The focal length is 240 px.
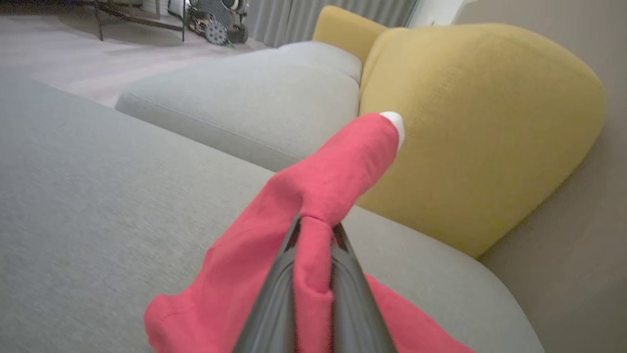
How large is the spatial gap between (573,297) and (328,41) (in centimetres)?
261.7

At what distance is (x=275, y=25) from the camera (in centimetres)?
306.0

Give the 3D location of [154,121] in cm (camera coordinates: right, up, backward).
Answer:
(-33.5, 15.7, -50.0)

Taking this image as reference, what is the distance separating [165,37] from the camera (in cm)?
201.7

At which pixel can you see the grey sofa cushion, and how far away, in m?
(123, 196), 0.239 m

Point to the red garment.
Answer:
(338, 162)

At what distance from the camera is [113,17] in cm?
198.8

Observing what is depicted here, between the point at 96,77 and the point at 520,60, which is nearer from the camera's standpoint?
the point at 520,60

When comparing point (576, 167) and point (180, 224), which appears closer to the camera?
point (180, 224)

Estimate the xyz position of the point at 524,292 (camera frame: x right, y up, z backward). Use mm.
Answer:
(364, -165, -405)

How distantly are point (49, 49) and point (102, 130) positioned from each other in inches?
64.70

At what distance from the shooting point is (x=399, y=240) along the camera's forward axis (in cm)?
35.8

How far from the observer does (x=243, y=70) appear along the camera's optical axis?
758 millimetres

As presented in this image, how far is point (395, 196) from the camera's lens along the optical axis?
0.463 m

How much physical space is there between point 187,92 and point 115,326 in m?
0.518

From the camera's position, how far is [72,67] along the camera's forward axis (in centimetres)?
116.5

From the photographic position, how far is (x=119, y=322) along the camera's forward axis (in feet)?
0.529

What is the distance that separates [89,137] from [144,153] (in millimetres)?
70

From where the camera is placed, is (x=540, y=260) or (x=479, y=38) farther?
(x=540, y=260)
